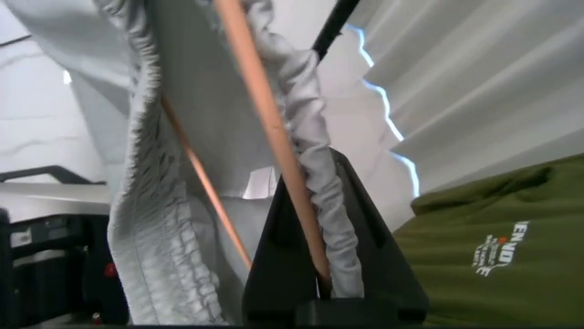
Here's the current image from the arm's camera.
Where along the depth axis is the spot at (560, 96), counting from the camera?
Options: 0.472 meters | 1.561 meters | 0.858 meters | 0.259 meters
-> 0.858 meters
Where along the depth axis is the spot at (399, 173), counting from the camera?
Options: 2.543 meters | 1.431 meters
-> 1.431 meters
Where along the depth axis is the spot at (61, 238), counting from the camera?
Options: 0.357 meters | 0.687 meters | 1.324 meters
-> 0.687 meters
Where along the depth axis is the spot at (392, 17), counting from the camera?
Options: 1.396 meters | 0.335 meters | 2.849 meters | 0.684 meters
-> 1.396 meters
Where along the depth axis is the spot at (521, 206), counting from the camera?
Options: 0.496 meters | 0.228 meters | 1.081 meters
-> 0.496 meters
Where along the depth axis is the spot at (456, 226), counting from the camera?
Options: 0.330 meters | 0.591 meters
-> 0.591 meters
